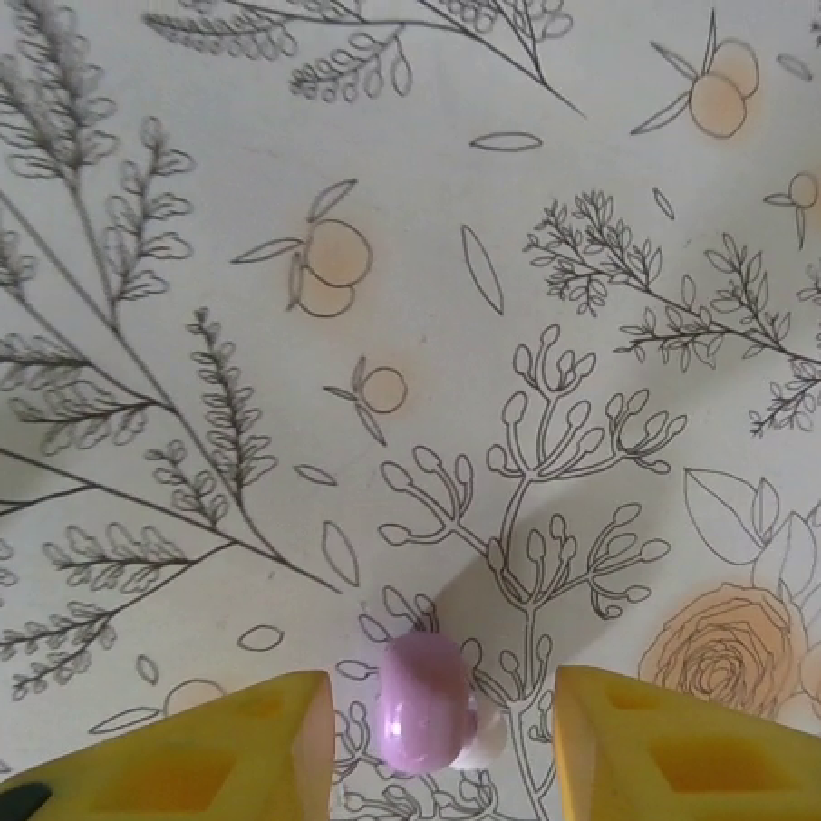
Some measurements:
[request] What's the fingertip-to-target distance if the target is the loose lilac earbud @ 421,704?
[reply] Around 0.015 m.
